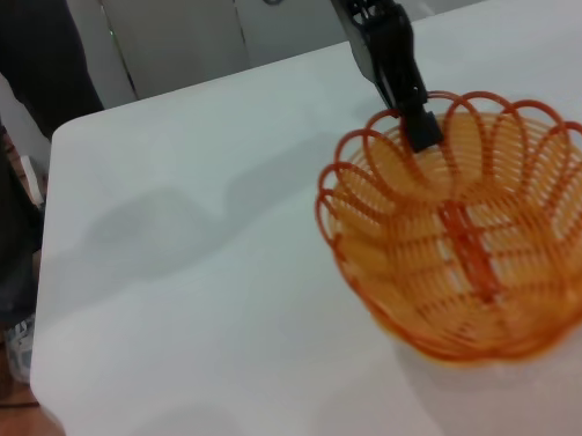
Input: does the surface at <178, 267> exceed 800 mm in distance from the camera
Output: Nope
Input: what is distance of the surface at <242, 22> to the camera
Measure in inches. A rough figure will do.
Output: Around 72 in
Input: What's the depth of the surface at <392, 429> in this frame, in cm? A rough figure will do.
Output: Around 37 cm
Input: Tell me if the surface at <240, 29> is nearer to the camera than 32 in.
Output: Nope
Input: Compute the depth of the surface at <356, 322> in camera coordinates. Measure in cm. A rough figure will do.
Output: Around 43 cm
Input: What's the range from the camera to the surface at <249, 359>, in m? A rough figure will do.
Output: Around 0.42 m
